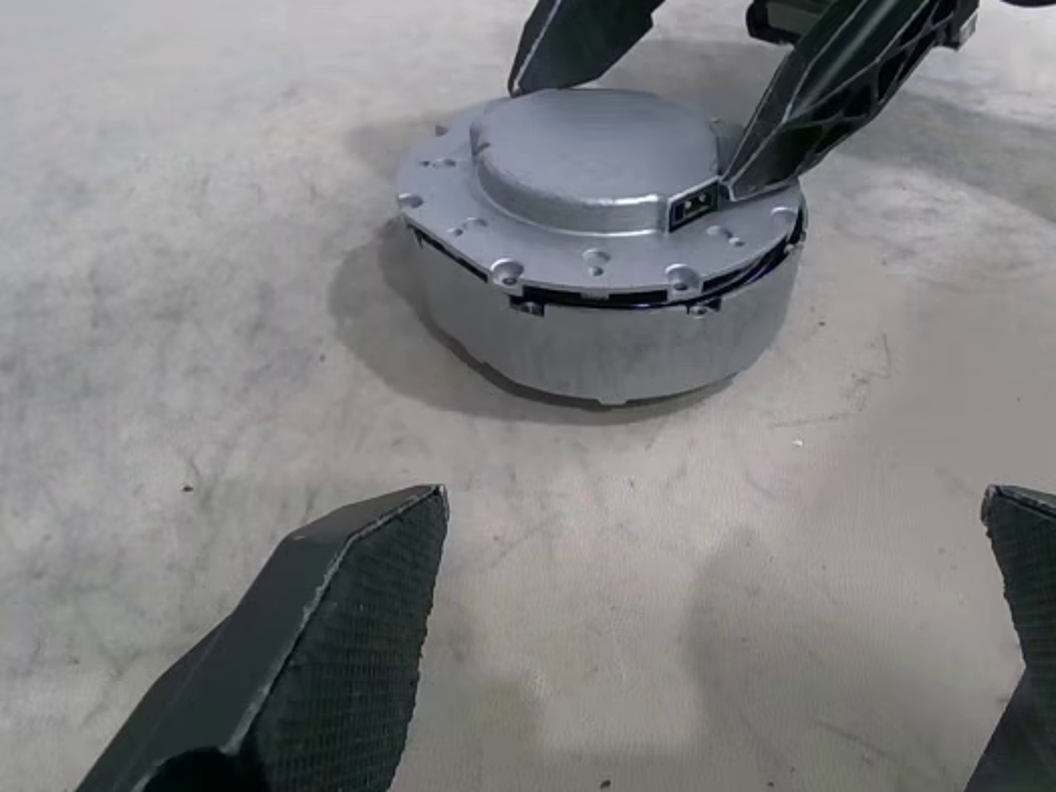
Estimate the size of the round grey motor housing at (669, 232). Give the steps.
True span ≈ 8.3 cm
Opposite edges: (426, 272), (804, 211)
Span in pixels = √((804 - 426)² + (272 - 211)²) = 383 px
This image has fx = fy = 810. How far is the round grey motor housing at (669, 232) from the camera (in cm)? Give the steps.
Distance = focal length × true span / span in pixels = 810 × 8.3 / 383 = 17.6 cm
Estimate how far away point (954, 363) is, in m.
0.206
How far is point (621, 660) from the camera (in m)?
0.144
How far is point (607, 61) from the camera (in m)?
0.219
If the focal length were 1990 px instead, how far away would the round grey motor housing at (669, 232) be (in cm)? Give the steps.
Distance = focal length × true span / span in pixels = 1990 × 8.3 / 383 = 43.1 cm
